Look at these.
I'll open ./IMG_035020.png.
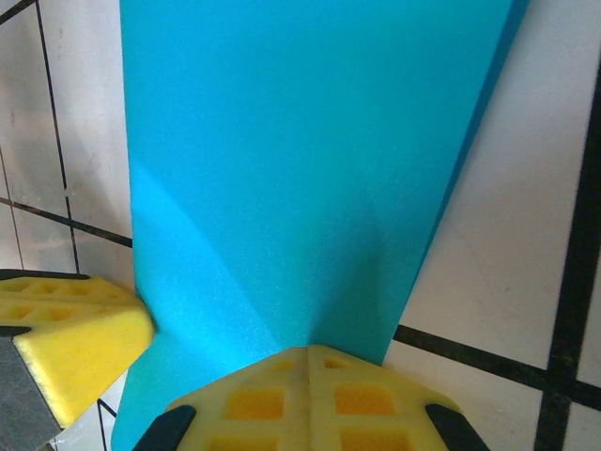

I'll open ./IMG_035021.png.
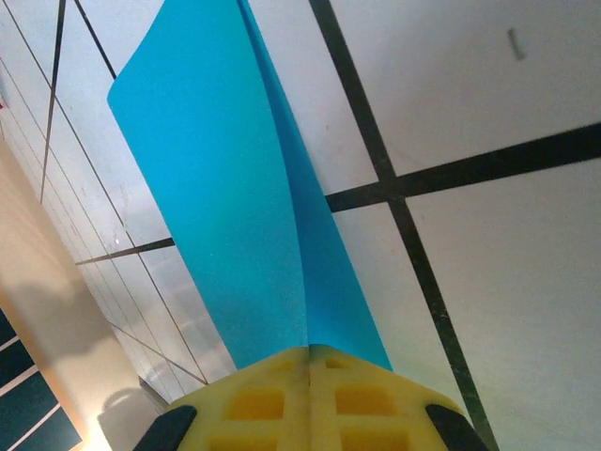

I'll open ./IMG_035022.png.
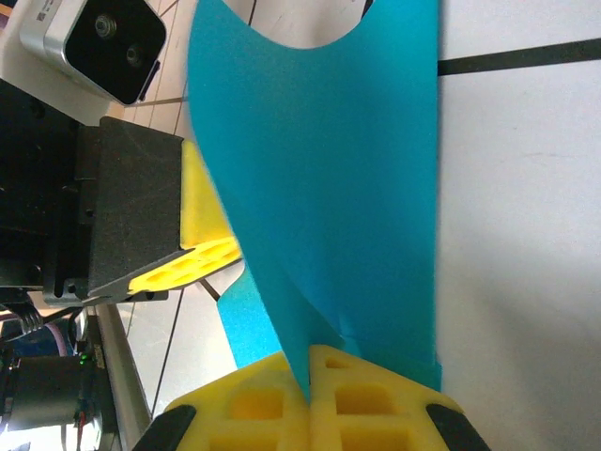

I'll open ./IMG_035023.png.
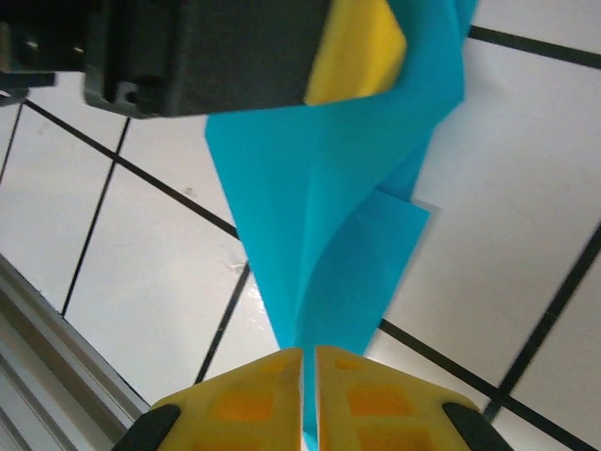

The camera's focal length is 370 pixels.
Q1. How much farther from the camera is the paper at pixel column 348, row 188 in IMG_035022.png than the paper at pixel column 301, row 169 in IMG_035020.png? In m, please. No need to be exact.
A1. 0.03 meters

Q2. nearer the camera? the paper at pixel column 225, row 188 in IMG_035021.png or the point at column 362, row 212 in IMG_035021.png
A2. The point at column 362, row 212 in IMG_035021.png

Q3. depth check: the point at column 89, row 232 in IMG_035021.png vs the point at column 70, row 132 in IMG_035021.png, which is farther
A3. The point at column 89, row 232 in IMG_035021.png

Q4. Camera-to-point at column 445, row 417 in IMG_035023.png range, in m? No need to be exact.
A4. 0.06 meters

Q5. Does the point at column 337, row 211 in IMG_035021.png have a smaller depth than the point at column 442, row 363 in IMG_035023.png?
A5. Yes

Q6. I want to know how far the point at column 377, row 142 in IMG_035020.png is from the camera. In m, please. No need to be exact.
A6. 0.07 meters

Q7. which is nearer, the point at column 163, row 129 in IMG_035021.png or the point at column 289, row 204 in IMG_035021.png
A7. The point at column 289, row 204 in IMG_035021.png

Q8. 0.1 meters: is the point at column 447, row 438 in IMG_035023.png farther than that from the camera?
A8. No

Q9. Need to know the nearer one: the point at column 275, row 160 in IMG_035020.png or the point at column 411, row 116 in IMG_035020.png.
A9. The point at column 411, row 116 in IMG_035020.png

